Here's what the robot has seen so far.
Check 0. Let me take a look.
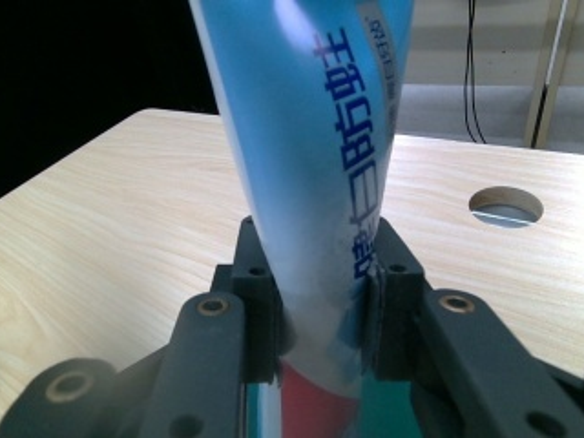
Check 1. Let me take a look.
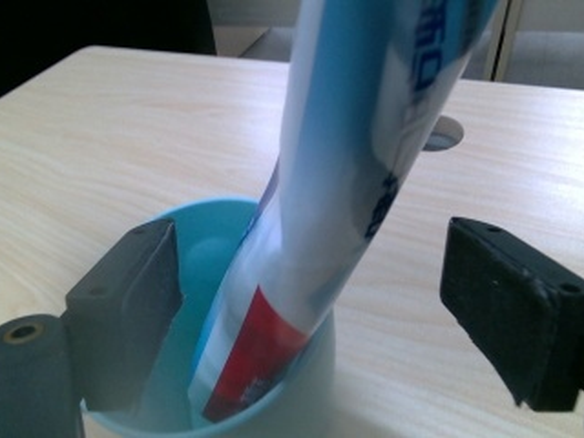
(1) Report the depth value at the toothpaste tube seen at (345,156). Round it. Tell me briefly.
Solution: The range from the camera to the toothpaste tube seen at (345,156) is 6 centimetres.
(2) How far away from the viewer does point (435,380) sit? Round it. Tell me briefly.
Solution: Along the camera's viewing axis, point (435,380) is 19 centimetres out.
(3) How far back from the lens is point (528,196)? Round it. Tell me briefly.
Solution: Point (528,196) is at a depth of 26 centimetres.
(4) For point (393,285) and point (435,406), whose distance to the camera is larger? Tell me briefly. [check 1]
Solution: Of the pair point (393,285) and point (435,406), the one farther out is point (393,285).
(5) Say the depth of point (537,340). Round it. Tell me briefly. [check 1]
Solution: The estimated depth of point (537,340) from the camera is 7 centimetres.
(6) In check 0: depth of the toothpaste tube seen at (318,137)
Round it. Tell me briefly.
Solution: The toothpaste tube seen at (318,137) has a depth from the camera of 6 centimetres.
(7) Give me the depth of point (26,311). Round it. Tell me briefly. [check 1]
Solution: Measured from the camera, point (26,311) is 26 centimetres away.
